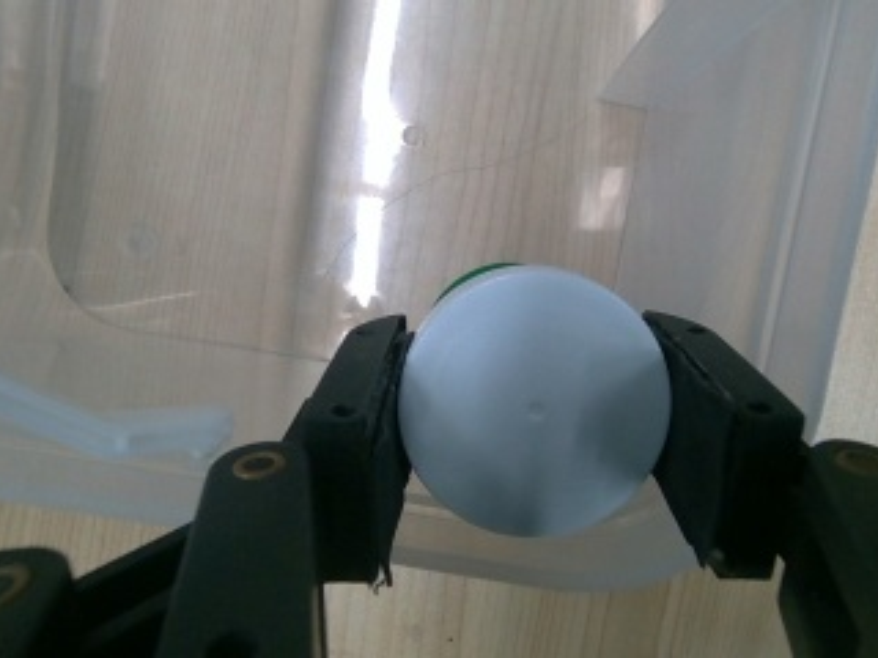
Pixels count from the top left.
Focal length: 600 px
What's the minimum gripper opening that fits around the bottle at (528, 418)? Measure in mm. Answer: 40 millimetres
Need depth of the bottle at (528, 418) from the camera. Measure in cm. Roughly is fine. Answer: 9 centimetres
